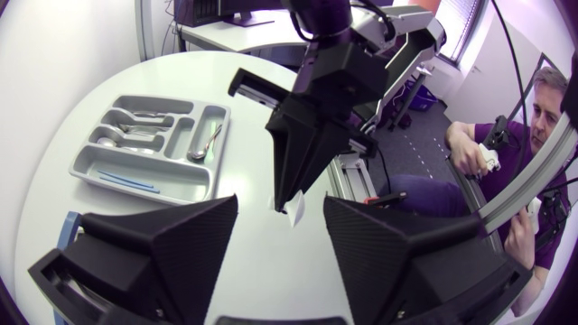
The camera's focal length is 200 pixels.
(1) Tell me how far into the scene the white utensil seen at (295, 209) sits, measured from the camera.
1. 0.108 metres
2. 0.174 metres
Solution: 2. 0.174 metres
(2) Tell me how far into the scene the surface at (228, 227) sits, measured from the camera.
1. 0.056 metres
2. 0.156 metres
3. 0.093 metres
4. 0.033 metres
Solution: 3. 0.093 metres
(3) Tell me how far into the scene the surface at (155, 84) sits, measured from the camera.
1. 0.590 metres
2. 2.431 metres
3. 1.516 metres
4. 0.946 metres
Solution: 1. 0.590 metres
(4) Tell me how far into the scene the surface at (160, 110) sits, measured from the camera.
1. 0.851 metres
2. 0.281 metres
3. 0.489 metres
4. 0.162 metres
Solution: 3. 0.489 metres
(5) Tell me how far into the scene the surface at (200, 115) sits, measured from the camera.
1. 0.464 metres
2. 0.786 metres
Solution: 1. 0.464 metres
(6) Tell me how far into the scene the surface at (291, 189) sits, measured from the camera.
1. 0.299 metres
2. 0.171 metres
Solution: 2. 0.171 metres
